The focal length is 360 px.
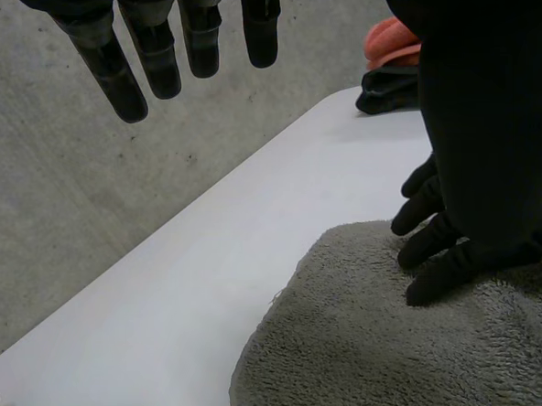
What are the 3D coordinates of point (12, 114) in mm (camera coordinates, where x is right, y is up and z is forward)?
(-400, 137, 551)

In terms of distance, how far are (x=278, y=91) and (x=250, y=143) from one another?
152 millimetres

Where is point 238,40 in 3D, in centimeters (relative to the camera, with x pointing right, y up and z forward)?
(-7.2, 35.9, 78.6)

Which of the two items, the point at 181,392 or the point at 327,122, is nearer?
the point at 181,392

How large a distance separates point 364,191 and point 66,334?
45.1 centimetres

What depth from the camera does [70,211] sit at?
60.6cm

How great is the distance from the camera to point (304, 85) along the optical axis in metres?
0.910

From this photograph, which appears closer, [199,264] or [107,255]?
[199,264]

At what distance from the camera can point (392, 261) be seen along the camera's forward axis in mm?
266

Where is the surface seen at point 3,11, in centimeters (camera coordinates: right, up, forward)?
(-40.4, 29.0, 53.7)

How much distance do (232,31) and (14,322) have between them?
682 millimetres

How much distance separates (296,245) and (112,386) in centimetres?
23.2

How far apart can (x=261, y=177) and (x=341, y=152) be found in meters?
0.158

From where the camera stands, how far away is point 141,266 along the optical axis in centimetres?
57.5

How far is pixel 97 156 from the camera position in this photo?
0.628 meters

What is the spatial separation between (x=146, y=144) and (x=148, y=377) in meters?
0.454

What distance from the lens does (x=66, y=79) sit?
0.591 meters

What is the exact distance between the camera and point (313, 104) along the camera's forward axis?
3.061 ft

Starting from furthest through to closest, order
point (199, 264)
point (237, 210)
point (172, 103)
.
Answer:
point (172, 103), point (237, 210), point (199, 264)

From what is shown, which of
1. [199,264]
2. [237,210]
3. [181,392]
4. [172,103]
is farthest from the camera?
[172,103]

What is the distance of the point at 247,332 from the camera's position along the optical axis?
1.065 feet

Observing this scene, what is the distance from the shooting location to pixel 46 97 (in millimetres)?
576

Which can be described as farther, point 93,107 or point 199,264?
point 93,107
